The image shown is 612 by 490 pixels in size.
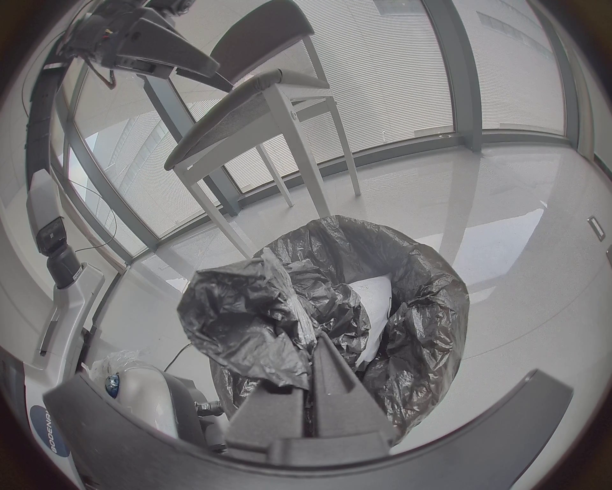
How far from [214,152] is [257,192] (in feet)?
2.454

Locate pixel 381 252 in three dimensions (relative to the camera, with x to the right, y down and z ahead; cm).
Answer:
(8.1, 0.8, 16.6)

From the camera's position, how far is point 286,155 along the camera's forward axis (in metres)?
0.882

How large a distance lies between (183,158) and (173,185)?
44.68 inches

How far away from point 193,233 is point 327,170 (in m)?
1.172

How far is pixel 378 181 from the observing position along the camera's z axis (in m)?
0.659

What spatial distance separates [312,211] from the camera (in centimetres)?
70.0

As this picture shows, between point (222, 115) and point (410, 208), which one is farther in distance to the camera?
point (410, 208)

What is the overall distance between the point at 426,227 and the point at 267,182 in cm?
92.4

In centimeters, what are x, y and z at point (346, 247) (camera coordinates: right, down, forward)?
(5.0, 0.3, 19.3)

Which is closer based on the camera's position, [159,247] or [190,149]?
[190,149]

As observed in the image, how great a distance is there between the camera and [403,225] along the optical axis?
451mm

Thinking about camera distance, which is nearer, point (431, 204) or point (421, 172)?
point (431, 204)

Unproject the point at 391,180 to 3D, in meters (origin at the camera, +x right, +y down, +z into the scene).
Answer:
(0.371, -0.277, 0.631)

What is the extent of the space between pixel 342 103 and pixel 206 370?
48.07 inches

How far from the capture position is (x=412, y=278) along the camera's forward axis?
131mm

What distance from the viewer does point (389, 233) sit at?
0.505ft

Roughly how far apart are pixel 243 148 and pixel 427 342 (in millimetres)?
351

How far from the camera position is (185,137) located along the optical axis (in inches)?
9.59

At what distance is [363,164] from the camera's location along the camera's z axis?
79.5 centimetres

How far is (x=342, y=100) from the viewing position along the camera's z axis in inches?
25.70

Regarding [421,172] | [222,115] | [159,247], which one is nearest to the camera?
[222,115]

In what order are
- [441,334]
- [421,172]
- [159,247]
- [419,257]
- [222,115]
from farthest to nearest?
[159,247]
[421,172]
[222,115]
[419,257]
[441,334]
